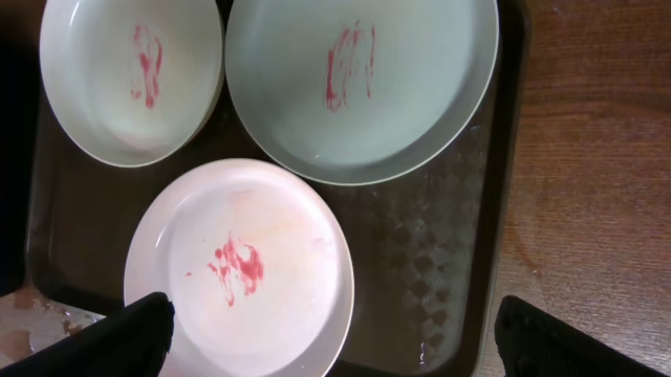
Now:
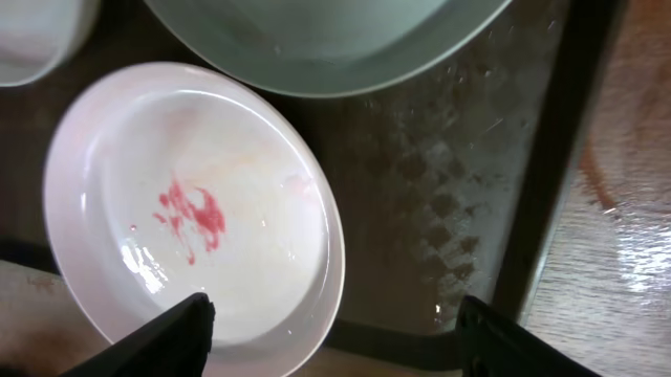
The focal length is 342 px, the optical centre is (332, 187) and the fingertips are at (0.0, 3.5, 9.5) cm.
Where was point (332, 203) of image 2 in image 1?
[348, 259]
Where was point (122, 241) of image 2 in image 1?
[176, 286]
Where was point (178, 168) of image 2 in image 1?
[234, 230]
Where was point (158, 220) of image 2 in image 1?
[211, 269]
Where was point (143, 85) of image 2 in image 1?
[222, 172]
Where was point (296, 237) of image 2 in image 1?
[317, 285]
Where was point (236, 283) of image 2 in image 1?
[264, 322]
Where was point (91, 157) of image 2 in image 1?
[170, 221]
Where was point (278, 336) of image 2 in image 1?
[293, 370]
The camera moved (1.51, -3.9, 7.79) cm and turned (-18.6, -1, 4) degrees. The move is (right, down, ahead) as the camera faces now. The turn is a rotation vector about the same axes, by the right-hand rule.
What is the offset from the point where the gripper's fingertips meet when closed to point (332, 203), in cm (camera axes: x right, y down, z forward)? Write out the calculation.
Same point in image 1: (348, 259)
Lens distortion: small
Without the rotation = (348, 259) rotated by (18.6, 1, -4) degrees = (355, 145)
Shift in y = 145 - 203 = -58 px
Pixels from centre = 145 - 187 = -42 px
Depth = (focal length * move down - pixels from centre * move ahead) / shift = (342 * (-3.9) - (-42) * 7.79) / (-58) = (-1333.8 - (-327.18)) / (-58) = -1006.62 / (-58) = 17.4 cm
Right of the camera = (x - centre x) * depth / focal length = (332 - 332) * 17.4 / 342 = 0.0 cm
Down from the camera = (y - centre y) * depth / focal length = (203 - 187) * 17.4 / 342 = 0.8 cm
Offset = (right, down, depth) - fingertips = (0.0, 0.8, 17.4) - (0.0, 3.5, 9.5) = (0.0, -2.7, 7.9) cm
If I closed now, would that point be between the fingertips? no
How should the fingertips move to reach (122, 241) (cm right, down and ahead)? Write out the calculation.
Same point in image 1: (176, 286)
Lens distortion: small
Without the rotation = (176, 286) rotated by (18.6, 1, -4) degrees = (193, 182)
Shift in x = 193 - 122 = 71 px
Pixels from centre = 193 - 332 = -139 px
Depth = (focal length * move right - pixels from centre * move ahead) / shift = (342 * 1.51 - (-139) * 7.79) / 71 = (516.42 - (-1082.81)) / 71 = 1599.23 / 71 = 22.5 cm
Right of the camera: about -14.0 cm
Down from the camera: about 3.6 cm
Offset = (right, down, depth) - fingertips = (-14.0, 3.6, 22.5) - (0.0, 3.5, 9.5) = (-14.0, 0.1, 13.0) cm
If I closed now, would that point be between the fingertips? no
